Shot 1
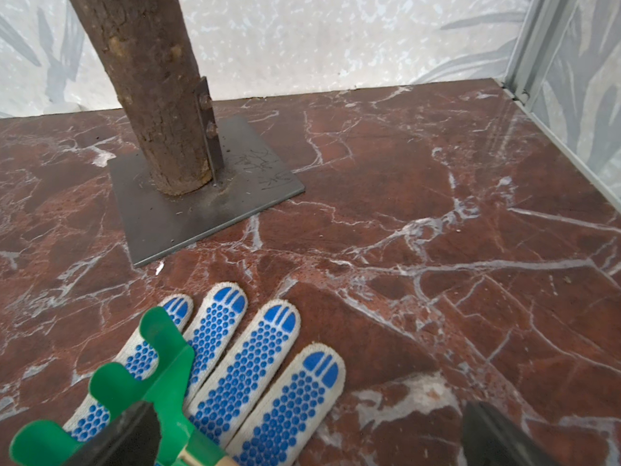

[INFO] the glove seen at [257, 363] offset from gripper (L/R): left: 3cm
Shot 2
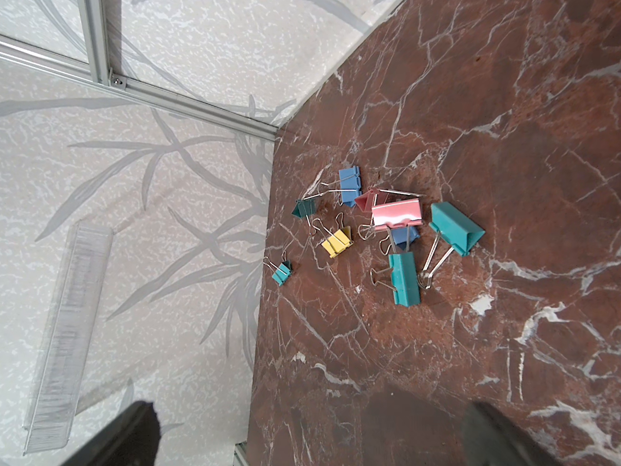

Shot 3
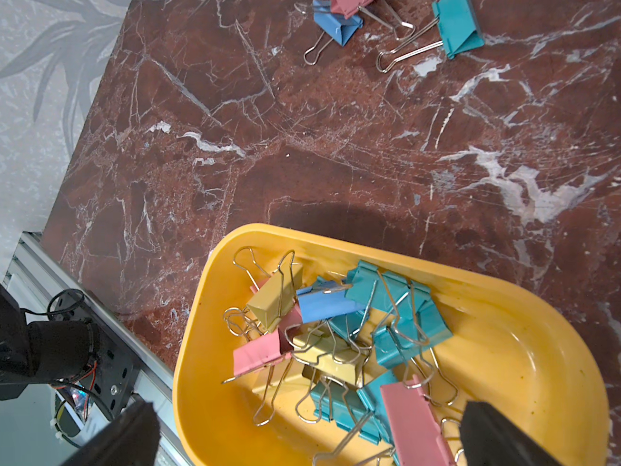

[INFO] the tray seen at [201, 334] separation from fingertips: 19cm
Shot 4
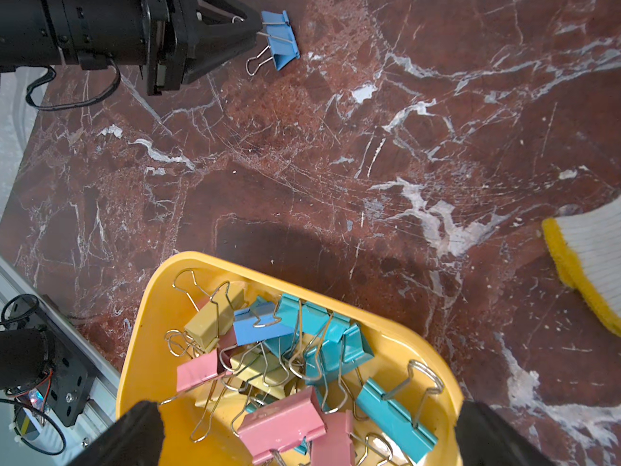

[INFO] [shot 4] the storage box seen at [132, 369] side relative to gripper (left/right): left
